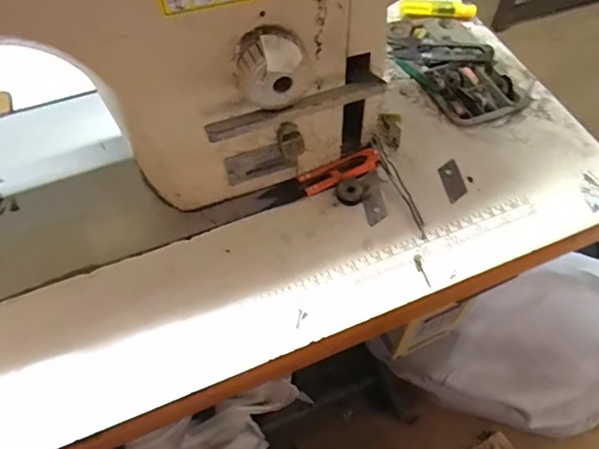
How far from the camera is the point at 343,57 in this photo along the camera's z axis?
317mm

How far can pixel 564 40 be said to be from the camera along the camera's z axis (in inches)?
64.48

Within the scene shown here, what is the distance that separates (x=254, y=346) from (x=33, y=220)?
0.655 feet

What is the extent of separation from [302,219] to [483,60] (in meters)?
0.248

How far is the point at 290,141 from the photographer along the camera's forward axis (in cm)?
35.1

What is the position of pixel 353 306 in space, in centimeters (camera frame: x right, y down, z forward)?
(3.7, 5.5, 33.4)

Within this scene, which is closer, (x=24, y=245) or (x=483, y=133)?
(x=24, y=245)

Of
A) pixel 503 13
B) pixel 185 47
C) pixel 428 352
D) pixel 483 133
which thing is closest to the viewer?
pixel 185 47

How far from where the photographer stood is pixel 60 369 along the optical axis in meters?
0.341

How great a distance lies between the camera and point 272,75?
0.273 m

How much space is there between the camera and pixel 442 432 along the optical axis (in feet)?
3.225

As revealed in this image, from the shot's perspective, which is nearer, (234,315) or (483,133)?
(234,315)

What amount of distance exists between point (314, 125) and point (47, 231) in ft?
0.703

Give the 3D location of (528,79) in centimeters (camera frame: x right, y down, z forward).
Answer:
(21.5, -13.7, 45.3)

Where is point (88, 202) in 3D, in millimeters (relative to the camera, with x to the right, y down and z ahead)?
(-162, -17, 393)

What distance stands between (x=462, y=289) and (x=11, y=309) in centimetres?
31.2

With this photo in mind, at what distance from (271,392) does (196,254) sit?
7.87 inches

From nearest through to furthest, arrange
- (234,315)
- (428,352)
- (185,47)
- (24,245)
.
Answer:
(185,47)
(234,315)
(24,245)
(428,352)

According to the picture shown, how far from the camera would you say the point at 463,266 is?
0.351m

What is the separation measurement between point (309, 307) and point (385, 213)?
9.7 cm

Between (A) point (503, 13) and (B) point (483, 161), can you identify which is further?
(A) point (503, 13)

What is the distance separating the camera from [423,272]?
349 mm

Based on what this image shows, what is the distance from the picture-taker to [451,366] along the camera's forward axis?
68.0 cm
